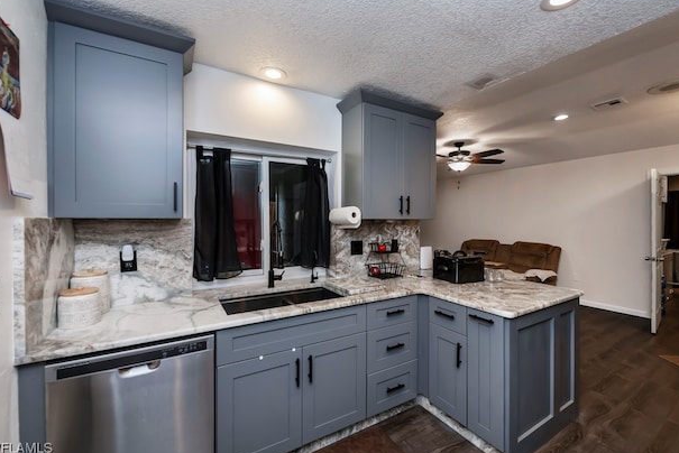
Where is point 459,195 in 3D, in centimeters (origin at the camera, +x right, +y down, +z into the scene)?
(282, -73, 676)

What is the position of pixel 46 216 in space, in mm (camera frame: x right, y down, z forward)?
(-1325, -43, 1263)

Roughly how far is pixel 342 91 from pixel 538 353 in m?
2.27

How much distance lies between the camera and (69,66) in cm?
131

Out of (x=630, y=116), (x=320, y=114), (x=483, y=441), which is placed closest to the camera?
(x=483, y=441)

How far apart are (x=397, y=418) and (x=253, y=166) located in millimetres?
2199

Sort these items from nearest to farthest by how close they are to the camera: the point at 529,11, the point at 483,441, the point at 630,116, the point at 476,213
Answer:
the point at 529,11
the point at 483,441
the point at 630,116
the point at 476,213

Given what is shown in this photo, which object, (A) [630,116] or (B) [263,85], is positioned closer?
(B) [263,85]

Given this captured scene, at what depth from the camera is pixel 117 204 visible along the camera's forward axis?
4.64 feet

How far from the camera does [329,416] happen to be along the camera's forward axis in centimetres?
177

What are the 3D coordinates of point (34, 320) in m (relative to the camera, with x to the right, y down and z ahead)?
(-1.23, 0.38, 1.13)

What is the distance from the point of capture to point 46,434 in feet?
3.60

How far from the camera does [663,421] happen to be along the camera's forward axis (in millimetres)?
2042

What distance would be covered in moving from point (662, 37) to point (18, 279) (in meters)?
3.45

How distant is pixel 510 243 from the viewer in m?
5.69

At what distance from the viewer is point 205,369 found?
1375 mm

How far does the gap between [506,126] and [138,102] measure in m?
3.57

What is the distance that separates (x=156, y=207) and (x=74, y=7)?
3.20ft

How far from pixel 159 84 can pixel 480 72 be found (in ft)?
6.61

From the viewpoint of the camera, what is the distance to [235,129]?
1.98m

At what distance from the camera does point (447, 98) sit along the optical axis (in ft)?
7.72

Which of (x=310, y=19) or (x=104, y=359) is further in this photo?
(x=310, y=19)

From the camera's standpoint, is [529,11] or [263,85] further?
[263,85]
